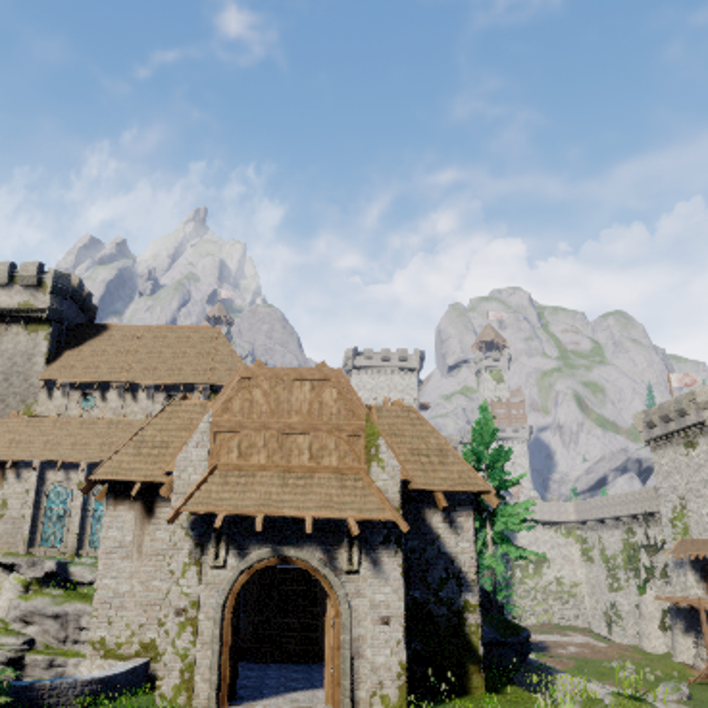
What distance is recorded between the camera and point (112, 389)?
135 ft

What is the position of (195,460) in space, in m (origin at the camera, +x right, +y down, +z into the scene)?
(-4.58, 3.11, 17.07)

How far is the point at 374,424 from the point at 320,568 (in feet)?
14.0

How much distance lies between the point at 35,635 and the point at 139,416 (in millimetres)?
20215

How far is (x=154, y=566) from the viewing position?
61.9 feet

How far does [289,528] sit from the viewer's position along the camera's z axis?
16810mm

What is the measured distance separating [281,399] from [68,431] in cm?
2628

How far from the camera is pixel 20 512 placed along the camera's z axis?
1396 inches

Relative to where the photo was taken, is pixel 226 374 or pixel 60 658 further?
pixel 226 374

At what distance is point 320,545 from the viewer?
54.9 feet

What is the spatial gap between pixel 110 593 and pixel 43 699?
4699mm

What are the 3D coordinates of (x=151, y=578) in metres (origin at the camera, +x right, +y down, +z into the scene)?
(-6.48, 7.18, 18.74)

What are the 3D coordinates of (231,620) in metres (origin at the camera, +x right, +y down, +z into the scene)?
(-3.32, 7.19, 16.10)

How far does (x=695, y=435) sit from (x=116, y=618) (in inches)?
2142

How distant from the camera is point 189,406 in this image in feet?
71.9

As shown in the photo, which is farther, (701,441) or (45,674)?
(701,441)

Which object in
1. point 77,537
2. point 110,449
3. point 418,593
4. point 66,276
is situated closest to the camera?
point 418,593

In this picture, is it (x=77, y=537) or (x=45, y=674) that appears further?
(x=77, y=537)

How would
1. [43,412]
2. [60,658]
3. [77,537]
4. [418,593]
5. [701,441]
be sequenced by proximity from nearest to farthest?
[418,593]
[60,658]
[77,537]
[43,412]
[701,441]

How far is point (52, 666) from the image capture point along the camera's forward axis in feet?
68.1

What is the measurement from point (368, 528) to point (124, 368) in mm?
30547

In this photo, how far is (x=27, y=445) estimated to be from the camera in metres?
36.9

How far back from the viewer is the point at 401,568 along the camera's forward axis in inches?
659
